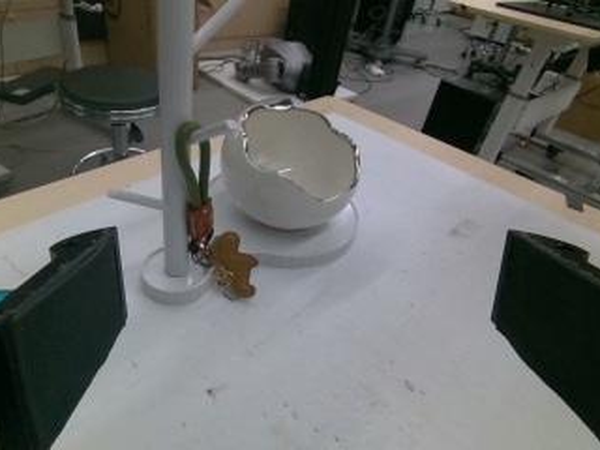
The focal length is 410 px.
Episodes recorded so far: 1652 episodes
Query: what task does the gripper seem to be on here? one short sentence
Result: It seems to be handling a keychain with a green strap at a white stand with pegs.
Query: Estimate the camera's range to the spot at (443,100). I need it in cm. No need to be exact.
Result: 215 cm.
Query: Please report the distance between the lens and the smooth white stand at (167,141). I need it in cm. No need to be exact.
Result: 26 cm.
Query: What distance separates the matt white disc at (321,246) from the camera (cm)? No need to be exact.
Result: 40 cm.
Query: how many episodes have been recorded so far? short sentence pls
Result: 1652 episodes have been recorded so far.
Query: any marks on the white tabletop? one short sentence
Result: Yes, it has a few small dark scuffs and smudges.
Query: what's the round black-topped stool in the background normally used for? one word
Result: Sitting
